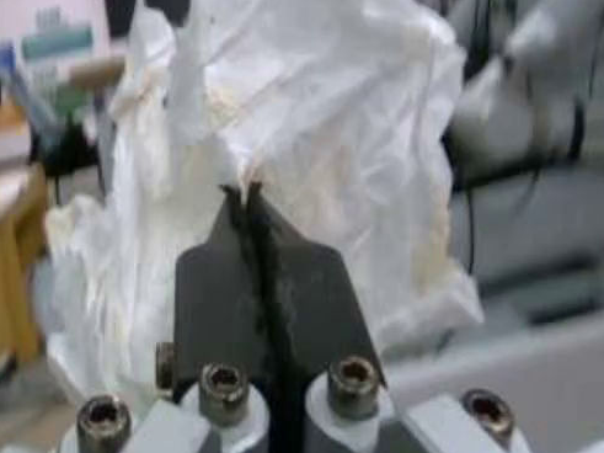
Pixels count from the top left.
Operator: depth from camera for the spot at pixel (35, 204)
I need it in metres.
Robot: 2.17 metres
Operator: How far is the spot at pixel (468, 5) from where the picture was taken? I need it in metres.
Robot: 1.49 metres
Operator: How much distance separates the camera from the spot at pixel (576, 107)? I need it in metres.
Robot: 1.18 metres
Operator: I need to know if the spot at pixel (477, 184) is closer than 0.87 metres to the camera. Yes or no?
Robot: No
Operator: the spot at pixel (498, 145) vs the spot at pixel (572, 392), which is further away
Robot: The spot at pixel (498, 145)
